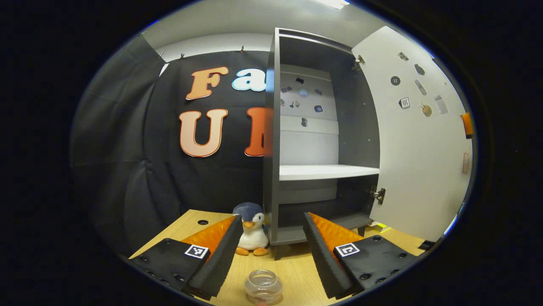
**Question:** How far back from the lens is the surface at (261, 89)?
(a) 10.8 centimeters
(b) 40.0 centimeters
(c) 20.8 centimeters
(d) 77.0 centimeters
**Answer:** (d)

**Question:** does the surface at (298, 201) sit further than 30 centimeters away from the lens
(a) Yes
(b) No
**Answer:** (a)

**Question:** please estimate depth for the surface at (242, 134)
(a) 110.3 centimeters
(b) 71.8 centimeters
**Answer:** (b)

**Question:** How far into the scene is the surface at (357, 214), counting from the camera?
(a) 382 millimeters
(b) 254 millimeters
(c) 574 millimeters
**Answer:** (a)

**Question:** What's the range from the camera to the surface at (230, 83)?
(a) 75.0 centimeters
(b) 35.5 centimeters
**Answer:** (a)

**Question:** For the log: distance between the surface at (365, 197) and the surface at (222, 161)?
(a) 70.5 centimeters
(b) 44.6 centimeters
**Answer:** (a)

